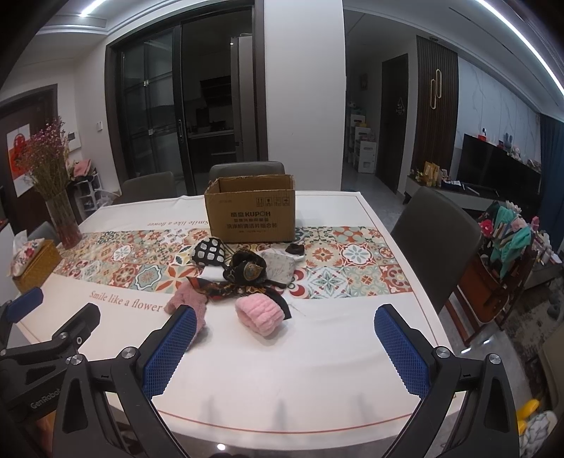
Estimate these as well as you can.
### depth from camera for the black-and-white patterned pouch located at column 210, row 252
About 20.0 in

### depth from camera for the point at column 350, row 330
About 14.4 in

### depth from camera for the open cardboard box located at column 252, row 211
About 21.3 in

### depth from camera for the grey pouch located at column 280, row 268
About 19.1 in

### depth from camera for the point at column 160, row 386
About 2.5 in

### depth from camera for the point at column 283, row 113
About 55.7 in

